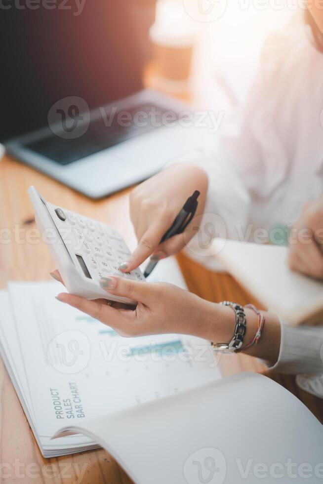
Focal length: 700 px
Out of the white calculator at pixel x=82, y=249 and the pen clip at pixel x=188, y=219, which is closer in? Answer: the white calculator
Would you say the black pen at pixel x=178, y=224 or the laptop keyboard at pixel x=99, y=135 is farther from the camera? Answer: the laptop keyboard
Does the silver chain bracelet at pixel x=237, y=330 lie beyond 50cm of the camera? Answer: yes
Say the depth of the spot at x=314, y=333. Answer: 78.6cm
Tell me the distance from the viewpoint to the red string bracelet at pixel x=259, y=328. Answer: 76.6cm
I want to know how far the silver chain bracelet at pixel x=237, y=330 is from the black pen at pixel x=178, y=224. Answer: 15.0cm
Please report the distance between the lens and the spot at x=25, y=346. Answer: 73.9cm
